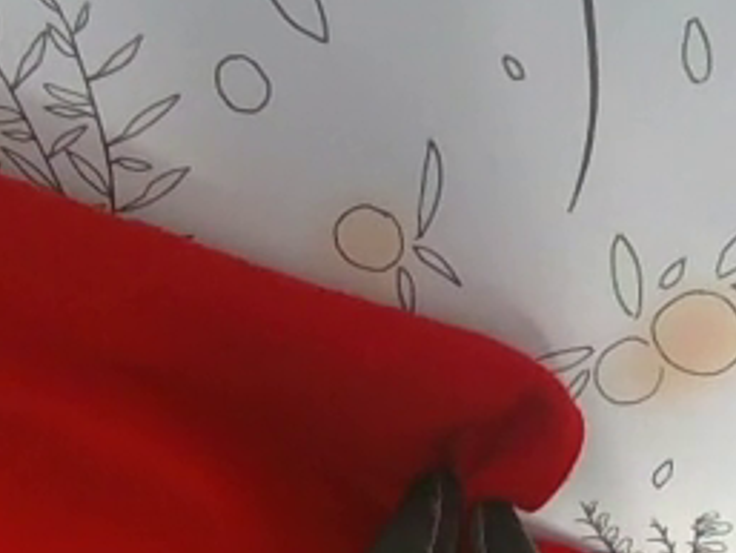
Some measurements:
<question>How far is the spot at pixel (x=38, y=540) from where the picture was taken?
(a) 14.7 centimeters
(b) 7.3 centimeters
(c) 3.7 centimeters</question>
<answer>(a)</answer>
<question>Tell me how far into the scene the spot at pixel (x=121, y=405) sits, measured from the camera.
(a) 7.6 centimeters
(b) 46.8 centimeters
(c) 13.9 centimeters
(d) 25.5 centimeters</question>
<answer>(c)</answer>
<question>Camera distance of the spot at pixel (x=333, y=448)?
(a) 29.4 centimeters
(b) 14.0 centimeters</question>
<answer>(b)</answer>
<question>What is the distance between the spot at pixel (x=241, y=90) and the spot at pixel (x=115, y=273), measured point to point?</question>
<answer>2.6 centimeters</answer>
<question>Camera distance of the spot at pixel (x=431, y=101)?
(a) 6.7 centimeters
(b) 12.4 centimeters</question>
<answer>(b)</answer>
<question>Let me know the depth of the spot at pixel (x=52, y=259).
(a) 8.3 centimeters
(b) 13.1 centimeters</question>
<answer>(b)</answer>
<question>So how far is the spot at pixel (x=52, y=259) from the spot at pixel (x=333, y=448)?
(a) 2.2 centimeters
(b) 4.0 centimeters
(c) 1.2 centimeters
(d) 0.7 centimeters</question>
<answer>(b)</answer>
<question>What distance is the spot at pixel (x=115, y=273) from the camera at?
(a) 13.2 centimeters
(b) 6.8 centimeters</question>
<answer>(a)</answer>
